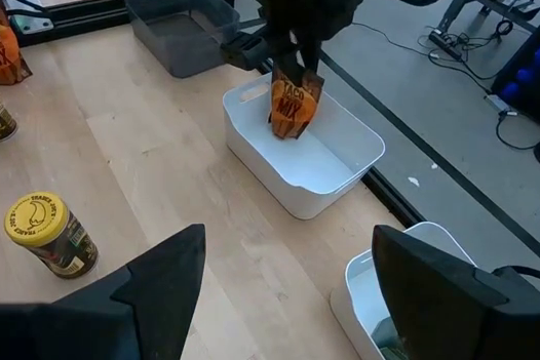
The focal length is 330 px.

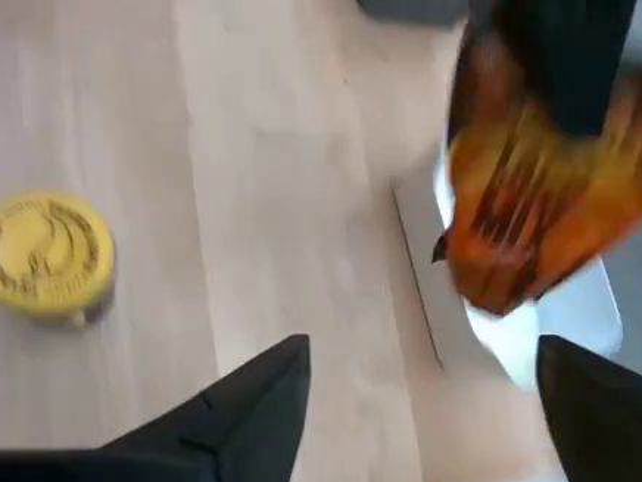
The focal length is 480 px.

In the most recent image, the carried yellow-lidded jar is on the left.
